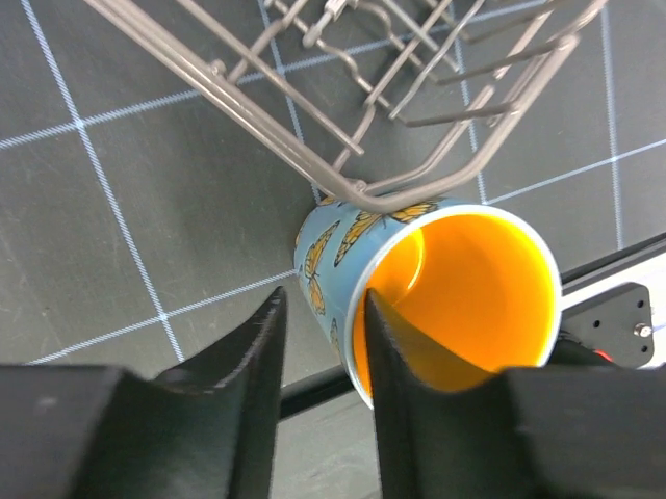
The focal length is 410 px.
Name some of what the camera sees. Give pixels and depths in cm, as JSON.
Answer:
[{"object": "blue mug", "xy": [458, 301], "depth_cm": 20.0}]

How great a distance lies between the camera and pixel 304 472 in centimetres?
27.3

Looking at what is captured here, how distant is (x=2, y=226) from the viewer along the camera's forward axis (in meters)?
0.200

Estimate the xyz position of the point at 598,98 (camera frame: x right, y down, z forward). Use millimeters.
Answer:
(175, -102, 267)

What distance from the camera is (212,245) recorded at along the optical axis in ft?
0.748

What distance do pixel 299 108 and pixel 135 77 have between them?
82 millimetres

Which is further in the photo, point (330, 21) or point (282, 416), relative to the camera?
point (282, 416)

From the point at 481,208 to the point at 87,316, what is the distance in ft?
0.680

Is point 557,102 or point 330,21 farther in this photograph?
point 557,102

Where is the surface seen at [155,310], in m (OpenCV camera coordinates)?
(-0.100, 0.033, 0.228)

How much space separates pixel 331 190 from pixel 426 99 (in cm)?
13.4

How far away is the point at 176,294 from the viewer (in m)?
0.229

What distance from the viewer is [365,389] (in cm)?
13.8

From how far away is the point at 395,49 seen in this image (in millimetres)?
226

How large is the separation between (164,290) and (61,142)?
0.090 meters

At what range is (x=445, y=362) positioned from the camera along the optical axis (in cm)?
8.4

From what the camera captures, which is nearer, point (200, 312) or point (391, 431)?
point (391, 431)

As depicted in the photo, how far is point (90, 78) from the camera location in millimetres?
195
